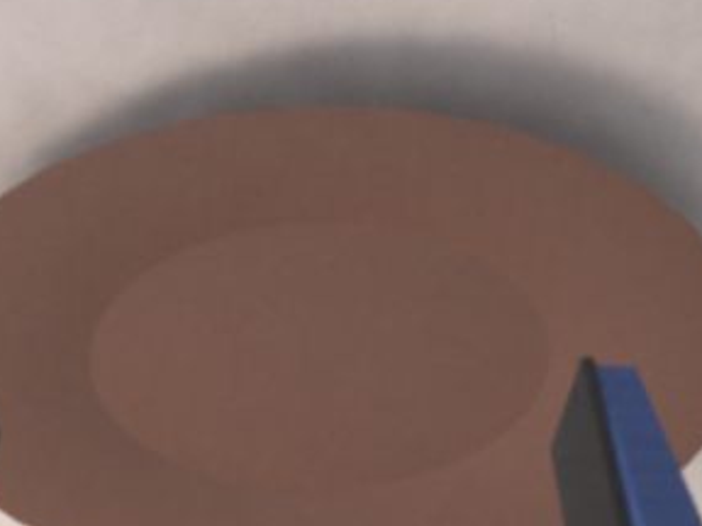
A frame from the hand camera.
closer to TCP (the plate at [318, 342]/point [386, 164]): Point [386, 164]
